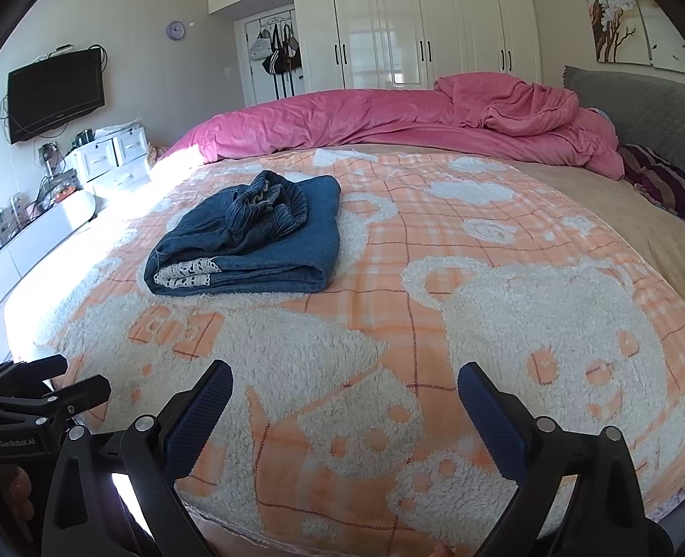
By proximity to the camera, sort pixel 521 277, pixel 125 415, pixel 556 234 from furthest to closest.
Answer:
pixel 556 234 → pixel 521 277 → pixel 125 415

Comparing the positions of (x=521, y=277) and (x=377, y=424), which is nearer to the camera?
(x=377, y=424)

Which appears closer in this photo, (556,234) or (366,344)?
(366,344)

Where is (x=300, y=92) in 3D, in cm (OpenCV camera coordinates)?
(-49.6, -220.3, 278.1)

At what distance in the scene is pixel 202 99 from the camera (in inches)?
83.59

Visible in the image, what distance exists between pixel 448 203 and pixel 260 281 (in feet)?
0.881

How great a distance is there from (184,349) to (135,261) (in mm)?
232

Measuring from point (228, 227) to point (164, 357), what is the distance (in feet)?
0.433

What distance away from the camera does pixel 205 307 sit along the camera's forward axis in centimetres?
21.7

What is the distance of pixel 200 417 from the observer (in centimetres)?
7.7

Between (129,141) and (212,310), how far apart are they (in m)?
1.768

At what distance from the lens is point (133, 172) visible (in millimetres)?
1288

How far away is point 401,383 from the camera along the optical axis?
0.141 meters

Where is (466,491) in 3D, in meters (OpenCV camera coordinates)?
(0.058, 0.100, 0.094)

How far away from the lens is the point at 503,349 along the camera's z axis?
0.145m

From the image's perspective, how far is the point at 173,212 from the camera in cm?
45.3

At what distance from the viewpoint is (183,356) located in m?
0.176

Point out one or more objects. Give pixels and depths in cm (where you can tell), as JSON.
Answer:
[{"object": "grey headboard", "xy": [659, 105]}, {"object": "wall TV", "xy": [55, 95]}, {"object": "crumpled pink duvet", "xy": [417, 123], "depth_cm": 73.3}]
